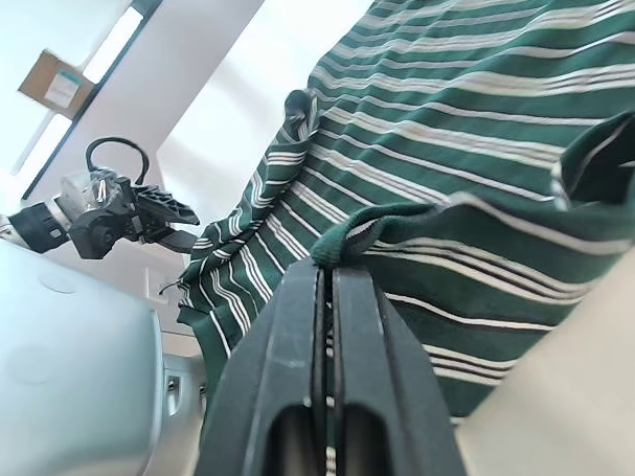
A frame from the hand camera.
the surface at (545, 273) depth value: 12 centimetres
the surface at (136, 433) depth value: 18 centimetres
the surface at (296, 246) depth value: 26 centimetres
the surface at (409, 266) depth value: 12 centimetres
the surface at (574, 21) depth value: 17 centimetres
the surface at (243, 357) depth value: 6 centimetres
